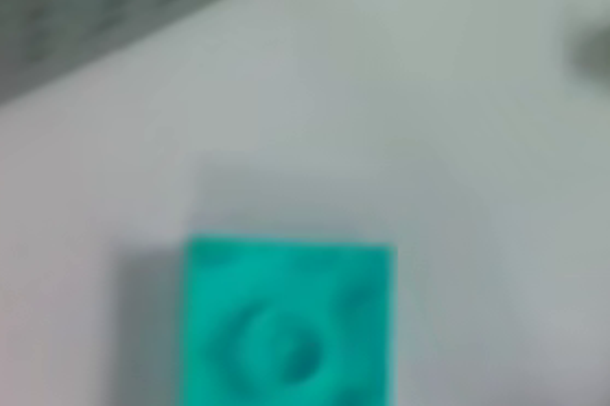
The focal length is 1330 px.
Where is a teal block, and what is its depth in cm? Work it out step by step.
Pixel: (283, 350)
Edges: (181, 345), (387, 348)
Apparent span = √((387 − 181)² + (348 − 345)²) = 206 px
True span ≈ 3.1 cm
Distance = focal length × true span ÷ apparent span = 1330 × 3.1 ÷ 206 = 20.0 cm
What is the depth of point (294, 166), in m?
0.218
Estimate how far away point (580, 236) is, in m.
0.228
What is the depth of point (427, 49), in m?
0.229
